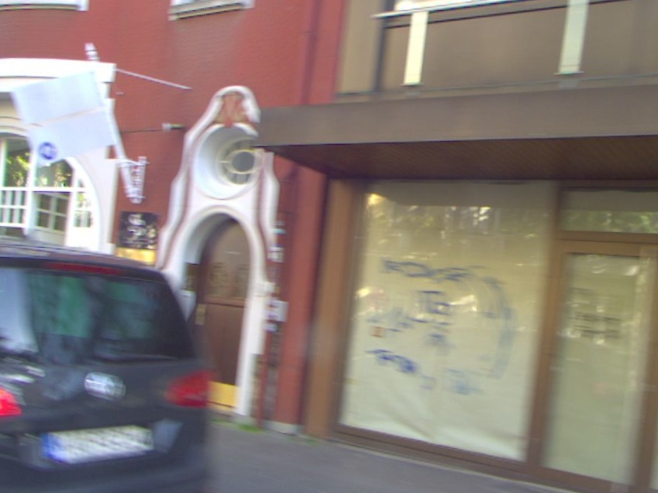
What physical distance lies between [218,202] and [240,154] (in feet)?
3.37

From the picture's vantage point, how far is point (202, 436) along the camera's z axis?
13.8 ft

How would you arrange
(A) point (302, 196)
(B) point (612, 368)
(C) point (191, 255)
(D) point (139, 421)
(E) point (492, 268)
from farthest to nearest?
(C) point (191, 255) > (A) point (302, 196) > (E) point (492, 268) > (B) point (612, 368) > (D) point (139, 421)

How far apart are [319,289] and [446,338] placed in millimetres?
1694

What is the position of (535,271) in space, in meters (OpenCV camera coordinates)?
(1.96, 0.22, 7.13)

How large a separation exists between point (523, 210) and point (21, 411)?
16.9ft

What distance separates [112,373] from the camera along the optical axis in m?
3.74

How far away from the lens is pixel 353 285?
8.30 metres

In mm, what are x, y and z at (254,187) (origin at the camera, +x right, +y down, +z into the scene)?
(-850, -647, 9271)

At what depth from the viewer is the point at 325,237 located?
8643 mm

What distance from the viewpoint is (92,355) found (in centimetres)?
362

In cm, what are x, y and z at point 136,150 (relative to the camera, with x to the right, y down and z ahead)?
(-250, -118, 1064)

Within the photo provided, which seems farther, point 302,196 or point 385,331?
point 302,196

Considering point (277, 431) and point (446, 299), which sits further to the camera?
point (277, 431)

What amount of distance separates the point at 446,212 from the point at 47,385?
16.5 feet

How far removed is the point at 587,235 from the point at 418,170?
5.88 feet

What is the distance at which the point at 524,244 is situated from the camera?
7215 millimetres

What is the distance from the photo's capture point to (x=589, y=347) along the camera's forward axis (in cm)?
672

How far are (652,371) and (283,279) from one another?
13.7 feet

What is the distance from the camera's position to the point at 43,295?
11.8 ft

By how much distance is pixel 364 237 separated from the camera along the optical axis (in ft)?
27.2

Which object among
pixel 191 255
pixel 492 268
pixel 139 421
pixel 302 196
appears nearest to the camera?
pixel 139 421

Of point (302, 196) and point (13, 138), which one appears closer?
point (302, 196)
